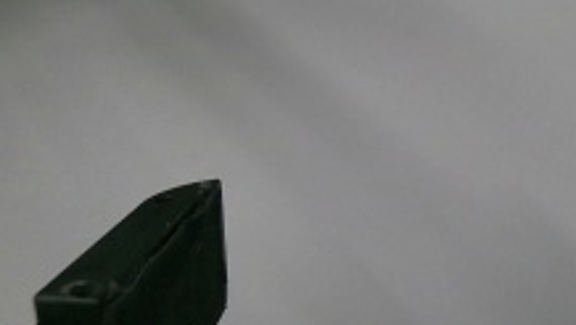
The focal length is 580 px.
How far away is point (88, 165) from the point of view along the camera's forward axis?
246 mm

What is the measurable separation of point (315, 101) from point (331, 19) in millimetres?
57

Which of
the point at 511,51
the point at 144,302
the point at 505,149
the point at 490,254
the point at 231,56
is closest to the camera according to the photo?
the point at 144,302

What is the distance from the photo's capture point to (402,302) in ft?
0.588

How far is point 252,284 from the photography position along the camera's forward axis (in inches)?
7.68

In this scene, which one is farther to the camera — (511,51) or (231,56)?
(231,56)

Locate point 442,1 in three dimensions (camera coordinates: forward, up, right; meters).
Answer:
(0.280, 0.081, 0.077)

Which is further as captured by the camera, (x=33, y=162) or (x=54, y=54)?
(x=54, y=54)

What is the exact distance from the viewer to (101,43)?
0.300 meters

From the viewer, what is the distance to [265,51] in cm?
27.5

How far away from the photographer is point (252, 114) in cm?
24.8

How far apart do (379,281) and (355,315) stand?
14mm

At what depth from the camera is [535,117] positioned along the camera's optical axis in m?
0.219

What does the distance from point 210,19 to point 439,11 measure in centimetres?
11.5

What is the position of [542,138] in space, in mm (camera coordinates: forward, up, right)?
(211, 9, 99)

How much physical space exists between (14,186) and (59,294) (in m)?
0.197

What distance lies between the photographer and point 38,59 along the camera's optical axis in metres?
0.299

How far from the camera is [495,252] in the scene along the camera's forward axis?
184 millimetres

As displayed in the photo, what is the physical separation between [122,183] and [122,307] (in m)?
0.176

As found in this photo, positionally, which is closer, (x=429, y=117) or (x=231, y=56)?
(x=429, y=117)

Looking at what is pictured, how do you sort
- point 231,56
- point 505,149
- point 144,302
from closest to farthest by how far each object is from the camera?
1. point 144,302
2. point 505,149
3. point 231,56

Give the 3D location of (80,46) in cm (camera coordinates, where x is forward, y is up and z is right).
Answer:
(30.1, 5.7, -9.9)

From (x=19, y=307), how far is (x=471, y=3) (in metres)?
0.228
